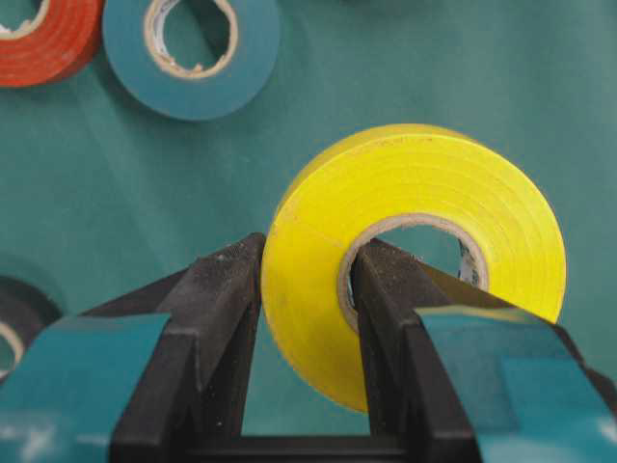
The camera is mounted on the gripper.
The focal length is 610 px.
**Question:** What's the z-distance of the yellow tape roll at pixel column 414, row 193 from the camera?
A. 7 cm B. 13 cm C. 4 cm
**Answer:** B. 13 cm

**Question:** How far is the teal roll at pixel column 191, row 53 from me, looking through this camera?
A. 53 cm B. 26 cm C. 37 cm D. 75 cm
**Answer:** B. 26 cm

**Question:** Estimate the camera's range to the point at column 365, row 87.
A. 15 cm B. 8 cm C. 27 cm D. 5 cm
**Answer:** C. 27 cm

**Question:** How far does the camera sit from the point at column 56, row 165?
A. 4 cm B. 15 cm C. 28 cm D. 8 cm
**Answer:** C. 28 cm

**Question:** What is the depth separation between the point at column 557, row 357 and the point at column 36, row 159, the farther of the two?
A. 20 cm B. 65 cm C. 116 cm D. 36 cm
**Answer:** A. 20 cm

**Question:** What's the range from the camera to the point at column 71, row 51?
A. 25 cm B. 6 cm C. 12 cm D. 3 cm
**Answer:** A. 25 cm

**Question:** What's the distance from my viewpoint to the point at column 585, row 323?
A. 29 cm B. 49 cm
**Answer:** A. 29 cm

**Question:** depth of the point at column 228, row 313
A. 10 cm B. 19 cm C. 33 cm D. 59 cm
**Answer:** A. 10 cm

